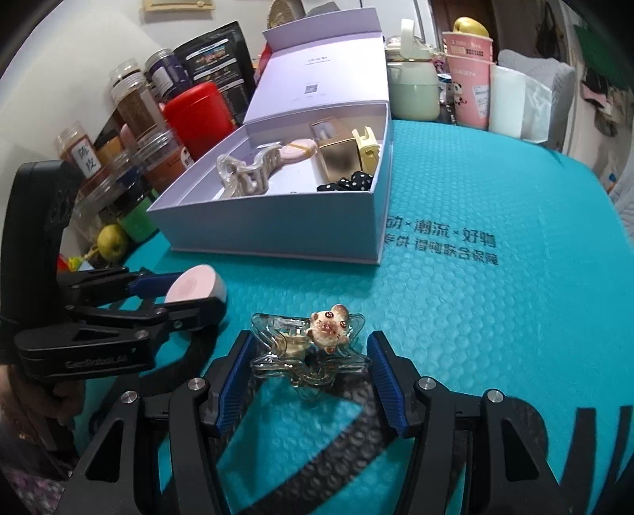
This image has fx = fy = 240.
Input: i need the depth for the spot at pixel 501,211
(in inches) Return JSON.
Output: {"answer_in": 6.5}
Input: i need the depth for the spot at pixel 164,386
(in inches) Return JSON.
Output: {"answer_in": 5.5}
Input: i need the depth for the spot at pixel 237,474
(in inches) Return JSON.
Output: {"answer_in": 3.8}
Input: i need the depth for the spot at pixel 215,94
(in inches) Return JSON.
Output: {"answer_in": 11.3}
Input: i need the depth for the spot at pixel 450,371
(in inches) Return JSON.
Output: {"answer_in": 4.2}
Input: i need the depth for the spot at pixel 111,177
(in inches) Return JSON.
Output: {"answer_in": 10.5}
